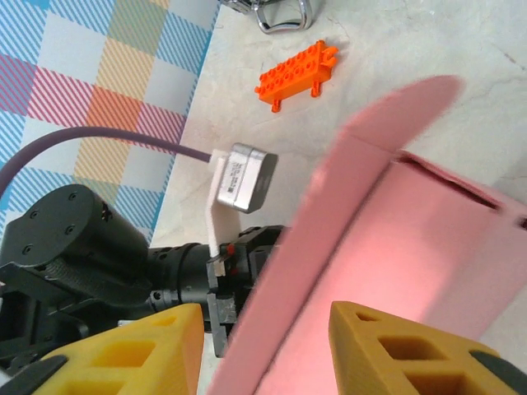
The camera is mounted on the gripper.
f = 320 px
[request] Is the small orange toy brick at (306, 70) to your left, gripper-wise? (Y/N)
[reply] N
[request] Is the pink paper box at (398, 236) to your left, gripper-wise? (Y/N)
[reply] N
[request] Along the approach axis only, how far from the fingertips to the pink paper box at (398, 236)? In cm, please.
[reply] 4.1 centimeters
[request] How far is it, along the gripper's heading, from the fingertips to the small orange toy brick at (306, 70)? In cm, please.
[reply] 27.0 centimeters
